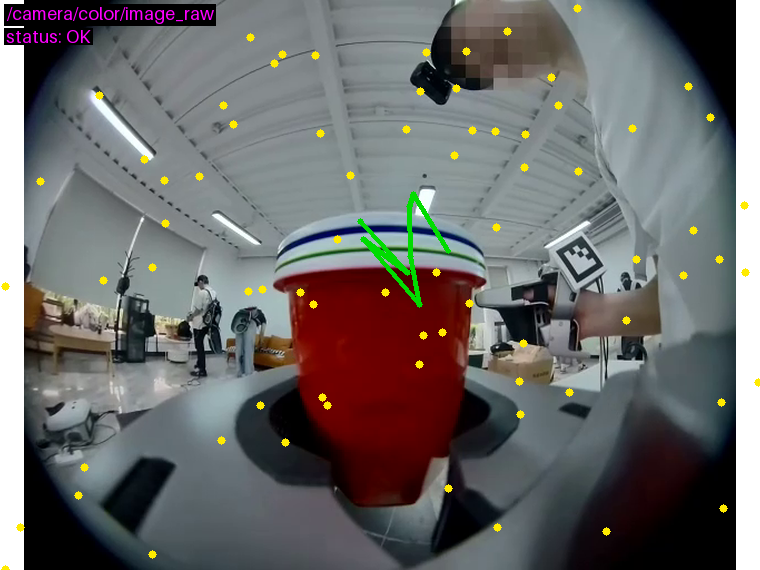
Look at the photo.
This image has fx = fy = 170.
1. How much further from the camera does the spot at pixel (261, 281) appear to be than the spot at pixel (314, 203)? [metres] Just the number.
1.32
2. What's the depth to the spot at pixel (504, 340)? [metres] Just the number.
3.93
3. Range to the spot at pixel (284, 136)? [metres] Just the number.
1.27
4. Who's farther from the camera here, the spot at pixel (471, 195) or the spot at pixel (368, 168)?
spot at pixel (471, 195)
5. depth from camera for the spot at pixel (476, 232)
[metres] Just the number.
3.09
